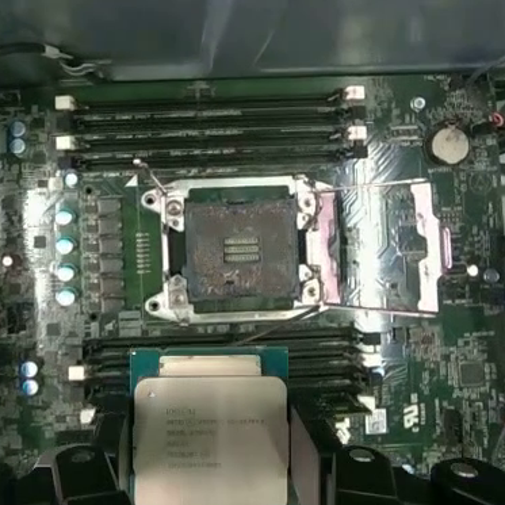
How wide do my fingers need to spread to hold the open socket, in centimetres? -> 9.2 centimetres wide.
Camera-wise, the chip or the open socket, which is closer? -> The chip, by the look of it.
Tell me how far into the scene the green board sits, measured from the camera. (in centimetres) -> It's about 28.7 centimetres away.
